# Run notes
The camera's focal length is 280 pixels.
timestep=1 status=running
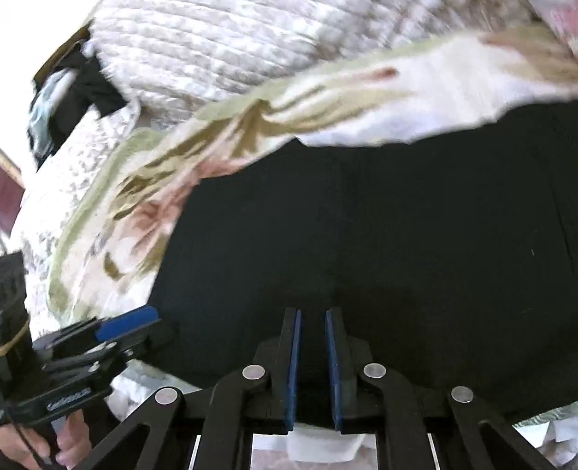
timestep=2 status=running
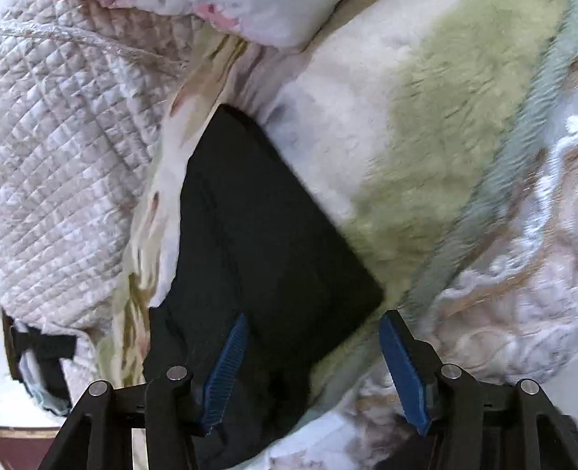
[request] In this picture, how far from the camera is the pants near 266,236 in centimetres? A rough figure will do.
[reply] 16
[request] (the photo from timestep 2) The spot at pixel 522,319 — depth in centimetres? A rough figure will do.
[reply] 9
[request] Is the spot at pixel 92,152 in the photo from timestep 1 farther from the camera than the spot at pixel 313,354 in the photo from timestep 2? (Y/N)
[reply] Y
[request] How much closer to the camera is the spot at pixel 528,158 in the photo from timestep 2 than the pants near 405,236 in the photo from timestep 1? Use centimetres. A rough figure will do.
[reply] 8
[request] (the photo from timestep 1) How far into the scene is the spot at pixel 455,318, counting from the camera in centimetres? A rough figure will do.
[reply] 11
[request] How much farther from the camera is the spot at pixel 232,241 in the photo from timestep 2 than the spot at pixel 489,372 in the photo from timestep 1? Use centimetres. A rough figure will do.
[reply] 10
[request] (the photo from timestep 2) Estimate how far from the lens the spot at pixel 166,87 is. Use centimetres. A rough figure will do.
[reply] 43
